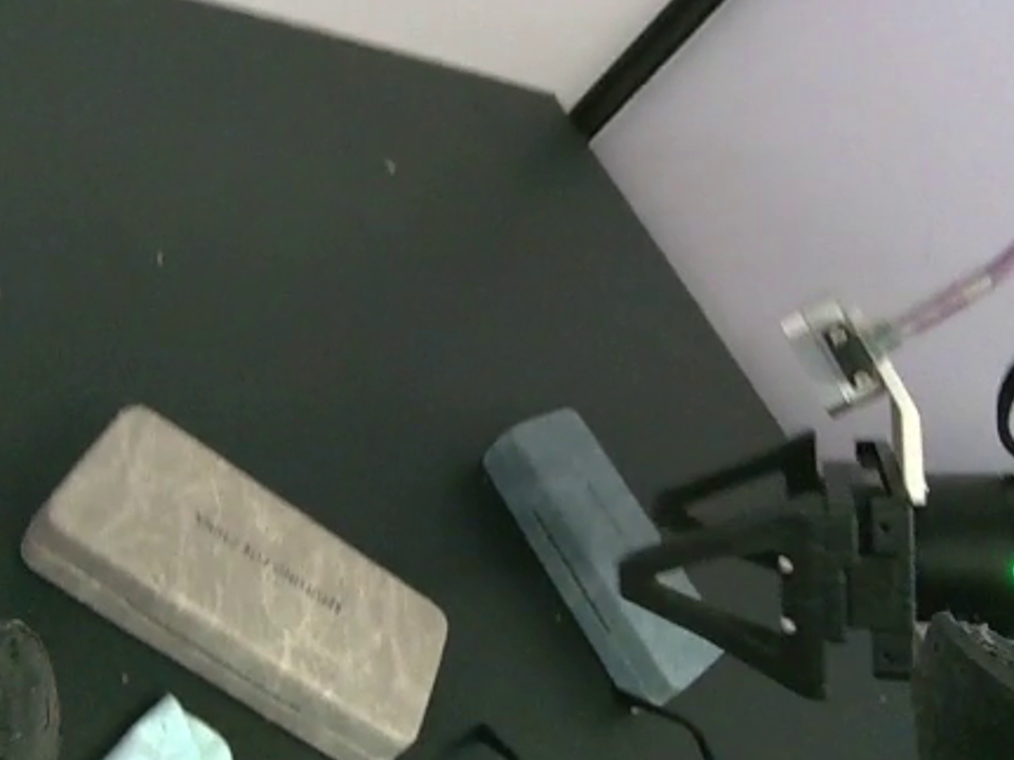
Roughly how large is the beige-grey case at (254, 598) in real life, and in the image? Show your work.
Physical span ~ 15.7 cm
Opposite edges: (71, 476), (424, 711)
Span in pixels = sqrt((424 - 71)**2 + (711 - 476)**2) = 424 px
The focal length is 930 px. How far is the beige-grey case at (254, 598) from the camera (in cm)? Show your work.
Depth = focal length * physical span / span in pixels = 930 * 15.7 / 424 = 34.4 cm
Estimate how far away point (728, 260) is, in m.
0.89
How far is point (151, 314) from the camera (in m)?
0.43
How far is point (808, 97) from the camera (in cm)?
83.7
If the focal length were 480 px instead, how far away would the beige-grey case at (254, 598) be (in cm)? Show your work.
Depth = focal length * physical span / span in pixels = 480 * 15.7 / 424 = 17.8 cm
